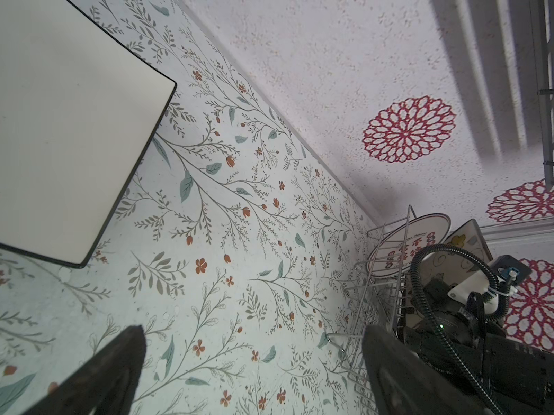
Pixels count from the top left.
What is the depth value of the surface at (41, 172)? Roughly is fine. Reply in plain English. I'd estimate 17 cm.
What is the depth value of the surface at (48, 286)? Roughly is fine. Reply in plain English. I'd estimate 16 cm.
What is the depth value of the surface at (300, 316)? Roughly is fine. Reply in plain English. I'd estimate 38 cm.
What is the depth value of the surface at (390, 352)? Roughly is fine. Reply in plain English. I'd estimate 9 cm.
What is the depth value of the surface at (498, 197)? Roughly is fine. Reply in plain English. I'd estimate 66 cm.
